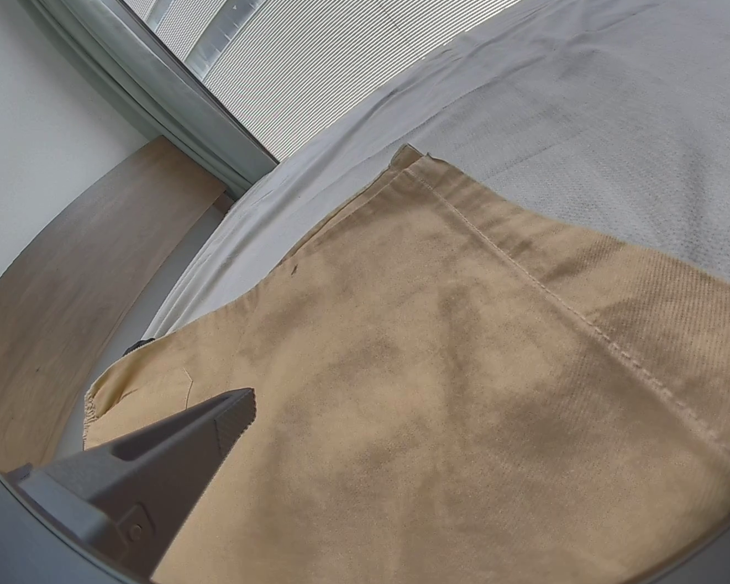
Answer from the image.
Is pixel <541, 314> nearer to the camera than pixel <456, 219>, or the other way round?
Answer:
pixel <541, 314>
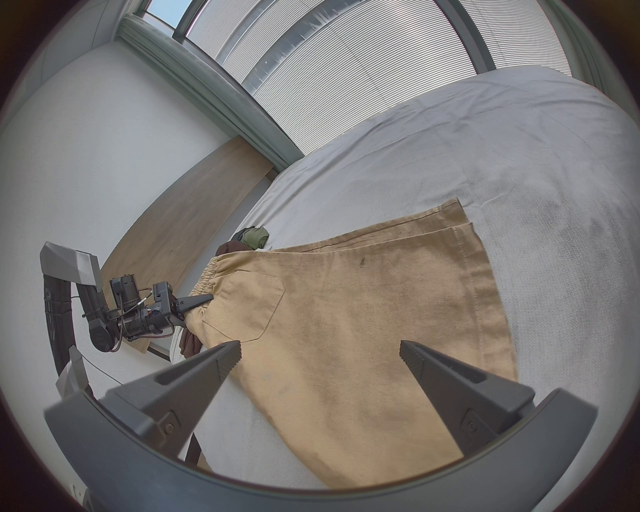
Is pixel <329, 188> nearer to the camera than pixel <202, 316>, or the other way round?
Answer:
pixel <202, 316>
